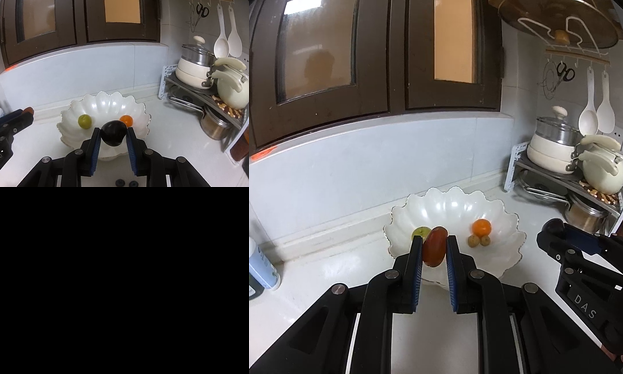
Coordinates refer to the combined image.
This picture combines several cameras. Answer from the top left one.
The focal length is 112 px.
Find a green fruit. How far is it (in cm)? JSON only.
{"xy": [84, 119], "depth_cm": 35.0}
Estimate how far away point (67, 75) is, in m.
0.384
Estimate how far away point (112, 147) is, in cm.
30.3
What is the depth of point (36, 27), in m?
0.303
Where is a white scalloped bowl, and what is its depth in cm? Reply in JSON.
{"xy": [112, 101], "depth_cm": 44.0}
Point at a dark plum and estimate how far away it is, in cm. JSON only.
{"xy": [113, 135], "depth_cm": 10.9}
